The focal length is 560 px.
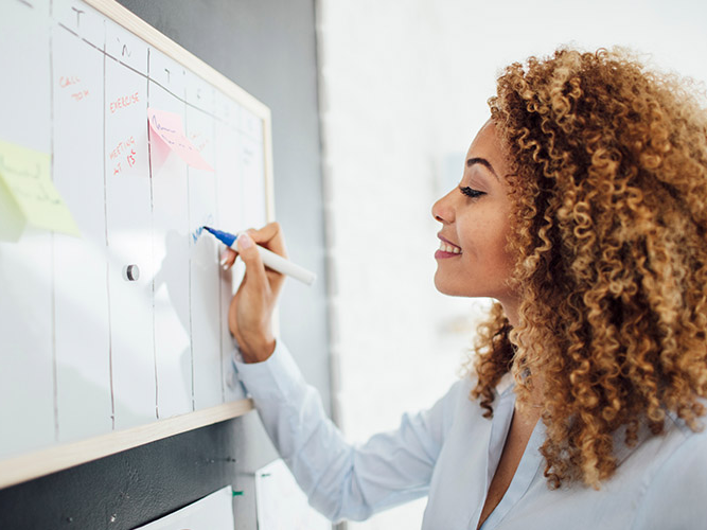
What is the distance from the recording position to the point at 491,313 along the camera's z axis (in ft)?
3.56

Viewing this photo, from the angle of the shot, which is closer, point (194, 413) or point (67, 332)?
point (67, 332)

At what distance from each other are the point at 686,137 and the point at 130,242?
0.70 meters

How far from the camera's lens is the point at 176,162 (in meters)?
0.71

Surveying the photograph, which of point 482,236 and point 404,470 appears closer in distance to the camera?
point 482,236

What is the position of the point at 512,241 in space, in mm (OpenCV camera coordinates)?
(219, -33, 775)

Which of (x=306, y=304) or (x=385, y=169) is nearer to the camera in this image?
(x=306, y=304)

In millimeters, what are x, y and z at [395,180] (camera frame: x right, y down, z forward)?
(126, -251, 1680)

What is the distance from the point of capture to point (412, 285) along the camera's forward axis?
1.78 meters

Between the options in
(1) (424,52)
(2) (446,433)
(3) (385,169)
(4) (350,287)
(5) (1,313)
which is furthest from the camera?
(1) (424,52)

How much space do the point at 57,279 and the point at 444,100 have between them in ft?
5.42

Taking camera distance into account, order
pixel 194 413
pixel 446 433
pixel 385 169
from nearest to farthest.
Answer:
1. pixel 194 413
2. pixel 446 433
3. pixel 385 169

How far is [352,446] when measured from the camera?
40.3 inches

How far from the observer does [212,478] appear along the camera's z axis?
0.82 meters

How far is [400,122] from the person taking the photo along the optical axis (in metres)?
1.72

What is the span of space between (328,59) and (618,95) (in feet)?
2.39

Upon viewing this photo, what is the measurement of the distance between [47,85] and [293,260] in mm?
622

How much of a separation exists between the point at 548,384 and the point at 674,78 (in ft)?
1.53

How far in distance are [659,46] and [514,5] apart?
0.47 meters

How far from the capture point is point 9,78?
471mm

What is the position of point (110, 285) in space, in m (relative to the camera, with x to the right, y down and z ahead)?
(-0.25, 0.02, 0.58)

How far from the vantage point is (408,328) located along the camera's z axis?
1.71 metres

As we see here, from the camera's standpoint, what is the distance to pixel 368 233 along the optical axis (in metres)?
1.46
